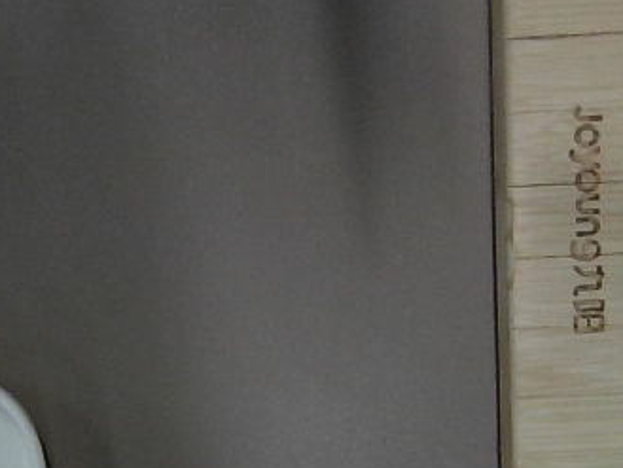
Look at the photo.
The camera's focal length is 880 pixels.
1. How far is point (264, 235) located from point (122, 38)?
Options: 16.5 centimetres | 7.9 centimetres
7.9 centimetres
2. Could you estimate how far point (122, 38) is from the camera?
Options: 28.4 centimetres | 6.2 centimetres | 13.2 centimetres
28.4 centimetres
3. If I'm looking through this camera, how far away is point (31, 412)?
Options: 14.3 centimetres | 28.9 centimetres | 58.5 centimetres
28.9 centimetres
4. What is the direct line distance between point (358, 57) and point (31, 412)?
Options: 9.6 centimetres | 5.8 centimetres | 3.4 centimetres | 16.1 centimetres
16.1 centimetres
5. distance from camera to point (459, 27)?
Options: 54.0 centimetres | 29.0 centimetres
29.0 centimetres
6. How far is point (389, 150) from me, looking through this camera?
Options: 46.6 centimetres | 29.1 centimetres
29.1 centimetres
